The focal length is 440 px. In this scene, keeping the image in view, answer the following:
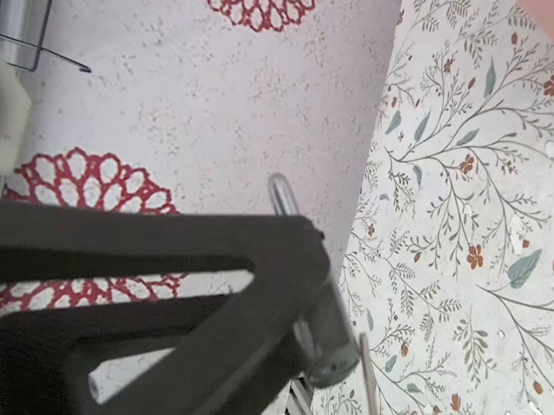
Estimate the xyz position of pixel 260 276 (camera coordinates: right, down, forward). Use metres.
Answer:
(-0.002, 0.013, 0.089)

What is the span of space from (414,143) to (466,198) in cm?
11.0

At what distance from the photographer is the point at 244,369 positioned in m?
0.083

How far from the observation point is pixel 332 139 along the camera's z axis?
1.982 feet

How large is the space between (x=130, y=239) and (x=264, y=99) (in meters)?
0.505

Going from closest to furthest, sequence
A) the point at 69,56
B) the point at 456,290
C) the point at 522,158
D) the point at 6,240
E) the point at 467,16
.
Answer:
the point at 6,240 → the point at 522,158 → the point at 456,290 → the point at 467,16 → the point at 69,56

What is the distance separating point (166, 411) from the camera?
0.074 meters

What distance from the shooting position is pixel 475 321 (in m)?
0.301

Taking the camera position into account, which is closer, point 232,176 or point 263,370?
point 263,370

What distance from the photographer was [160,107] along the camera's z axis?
555 mm

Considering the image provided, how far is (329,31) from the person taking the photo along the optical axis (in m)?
0.585

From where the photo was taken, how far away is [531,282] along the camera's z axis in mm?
256

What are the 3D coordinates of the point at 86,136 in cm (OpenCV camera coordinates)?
(-18.9, -6.7, 54.3)

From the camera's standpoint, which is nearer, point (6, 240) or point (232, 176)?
point (6, 240)

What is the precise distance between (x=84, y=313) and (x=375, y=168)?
419 millimetres

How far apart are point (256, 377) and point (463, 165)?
0.294 metres

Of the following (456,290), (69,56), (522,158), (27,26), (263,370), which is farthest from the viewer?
(69,56)

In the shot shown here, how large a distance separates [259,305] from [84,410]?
6.1cm

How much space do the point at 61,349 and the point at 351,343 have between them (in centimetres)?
7.4

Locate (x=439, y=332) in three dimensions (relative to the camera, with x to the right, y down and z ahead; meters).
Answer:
(0.133, 0.096, 0.339)

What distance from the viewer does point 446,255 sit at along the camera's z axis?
1.143 feet

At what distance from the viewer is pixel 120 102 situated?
21.45 inches

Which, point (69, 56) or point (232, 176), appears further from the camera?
point (232, 176)
